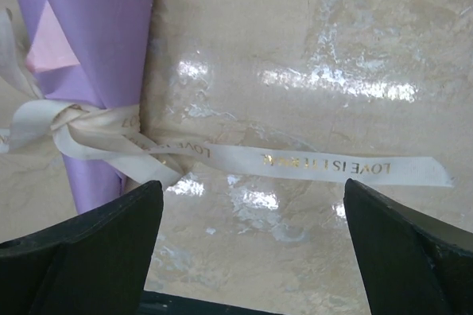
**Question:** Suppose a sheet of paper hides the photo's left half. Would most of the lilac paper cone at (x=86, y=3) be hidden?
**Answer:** yes

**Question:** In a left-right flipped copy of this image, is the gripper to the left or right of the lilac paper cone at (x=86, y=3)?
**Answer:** left

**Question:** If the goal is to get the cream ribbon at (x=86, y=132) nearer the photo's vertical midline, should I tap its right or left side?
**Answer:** left

